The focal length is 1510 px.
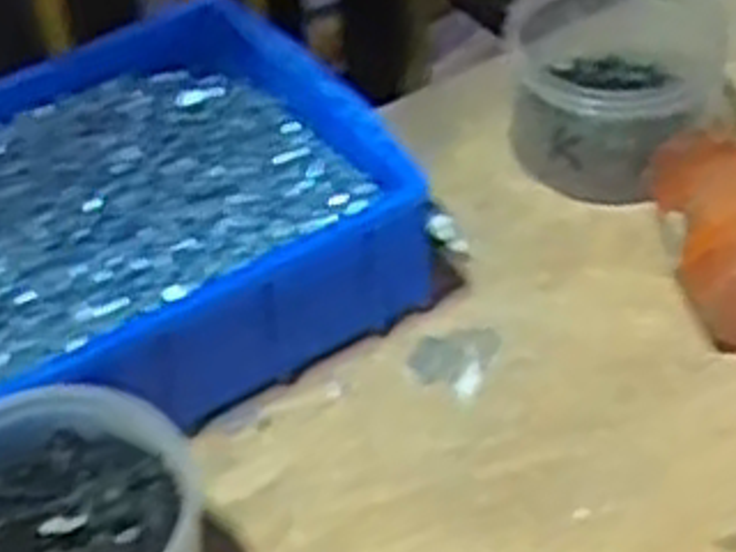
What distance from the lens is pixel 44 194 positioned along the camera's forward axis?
75.3 cm

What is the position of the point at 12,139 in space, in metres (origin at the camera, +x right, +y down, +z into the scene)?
(-0.181, -0.070, 0.775)

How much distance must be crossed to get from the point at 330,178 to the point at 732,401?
22.3 cm

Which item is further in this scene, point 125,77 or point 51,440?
point 125,77

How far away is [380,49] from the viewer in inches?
56.14

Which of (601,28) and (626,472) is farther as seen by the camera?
(601,28)

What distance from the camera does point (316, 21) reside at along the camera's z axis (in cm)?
144.1

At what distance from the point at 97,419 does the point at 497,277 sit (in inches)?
9.47

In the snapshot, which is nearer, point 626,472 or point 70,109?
point 626,472

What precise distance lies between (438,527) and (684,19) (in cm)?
34.5

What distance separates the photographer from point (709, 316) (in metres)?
0.726

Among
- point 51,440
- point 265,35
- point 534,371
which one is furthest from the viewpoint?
point 265,35

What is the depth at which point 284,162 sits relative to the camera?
76.8 cm

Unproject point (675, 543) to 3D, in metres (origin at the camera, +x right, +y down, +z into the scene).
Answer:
(0.135, 0.117, 0.659)

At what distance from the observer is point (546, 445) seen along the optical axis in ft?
2.286

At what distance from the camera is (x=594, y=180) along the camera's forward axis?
79.8 centimetres

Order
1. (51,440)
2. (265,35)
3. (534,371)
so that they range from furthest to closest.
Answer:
(265,35), (534,371), (51,440)

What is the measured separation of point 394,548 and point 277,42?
0.946 ft

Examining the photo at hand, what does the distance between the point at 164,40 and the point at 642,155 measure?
10.32 inches

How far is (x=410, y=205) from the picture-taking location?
71.4 centimetres

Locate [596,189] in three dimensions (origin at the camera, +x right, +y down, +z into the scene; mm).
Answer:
(121, -45, 801)

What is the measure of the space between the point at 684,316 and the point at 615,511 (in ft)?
0.387

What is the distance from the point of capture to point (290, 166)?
30.13 inches
